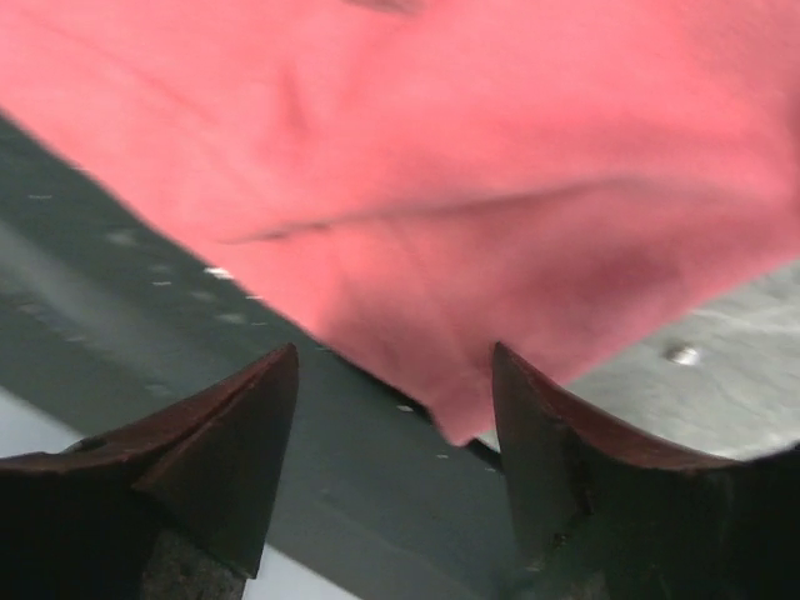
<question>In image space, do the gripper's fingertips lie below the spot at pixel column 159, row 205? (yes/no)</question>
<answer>yes</answer>
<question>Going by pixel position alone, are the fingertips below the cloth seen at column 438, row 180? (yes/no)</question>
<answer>yes</answer>
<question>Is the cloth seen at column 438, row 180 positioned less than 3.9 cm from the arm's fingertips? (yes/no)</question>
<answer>no</answer>
